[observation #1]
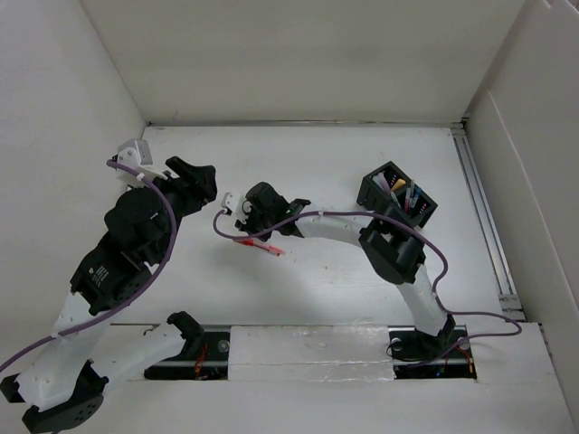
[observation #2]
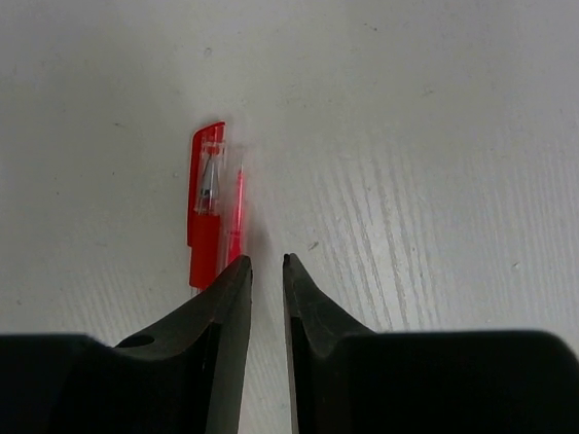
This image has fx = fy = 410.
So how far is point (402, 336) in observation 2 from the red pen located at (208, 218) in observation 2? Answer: 13.4 cm
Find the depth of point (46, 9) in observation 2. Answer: 15.0 cm
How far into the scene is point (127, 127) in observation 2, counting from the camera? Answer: 15.9 cm
